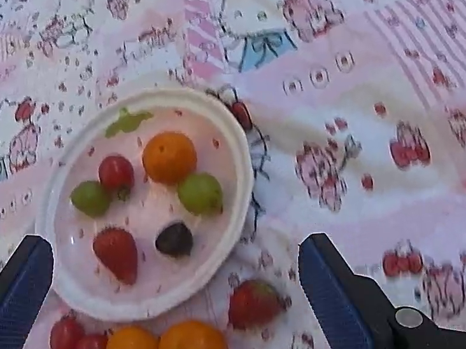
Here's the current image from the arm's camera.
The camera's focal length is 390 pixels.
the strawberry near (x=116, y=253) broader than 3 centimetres Yes
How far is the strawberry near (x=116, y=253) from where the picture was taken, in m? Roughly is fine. 0.28 metres
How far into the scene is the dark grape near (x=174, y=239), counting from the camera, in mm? 271 millimetres
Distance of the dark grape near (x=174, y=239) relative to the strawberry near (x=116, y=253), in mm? 45 millimetres
